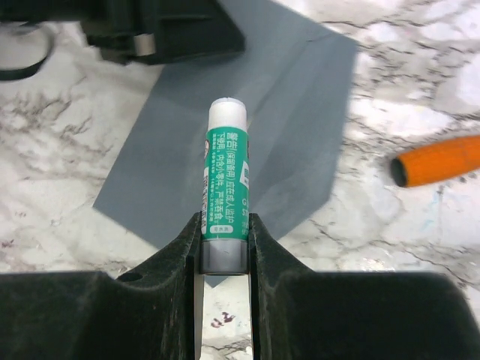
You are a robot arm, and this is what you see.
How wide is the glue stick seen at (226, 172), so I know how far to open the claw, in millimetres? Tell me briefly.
The glue stick seen at (226, 172) measures 20 millimetres across.
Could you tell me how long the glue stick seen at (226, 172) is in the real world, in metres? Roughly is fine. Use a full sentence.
The physical length of the glue stick seen at (226, 172) comes to roughly 0.08 metres.
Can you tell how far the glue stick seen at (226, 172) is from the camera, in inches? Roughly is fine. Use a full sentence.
The distance between the lens and the glue stick seen at (226, 172) is 5 inches.
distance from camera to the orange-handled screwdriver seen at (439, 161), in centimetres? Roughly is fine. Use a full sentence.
The range from the camera to the orange-handled screwdriver seen at (439, 161) is 19 centimetres.
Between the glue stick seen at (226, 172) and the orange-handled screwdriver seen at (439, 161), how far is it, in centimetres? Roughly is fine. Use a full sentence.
Measured point to point, the orange-handled screwdriver seen at (439, 161) and the glue stick seen at (226, 172) are 15 centimetres apart.
